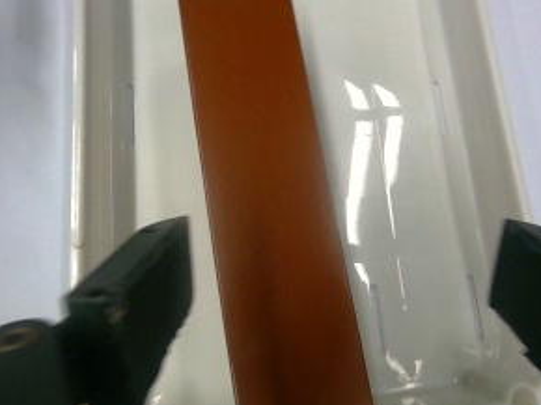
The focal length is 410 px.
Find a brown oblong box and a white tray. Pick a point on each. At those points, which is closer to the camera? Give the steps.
Brown oblong box: at (295, 349), depth ≈ 14.5 cm
White tray: at (400, 56), depth ≈ 24.1 cm
Comparison: 14.5 < 24.1
Closer: brown oblong box
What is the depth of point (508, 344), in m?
0.207
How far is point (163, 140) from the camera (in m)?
0.212
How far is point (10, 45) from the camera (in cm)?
21.1
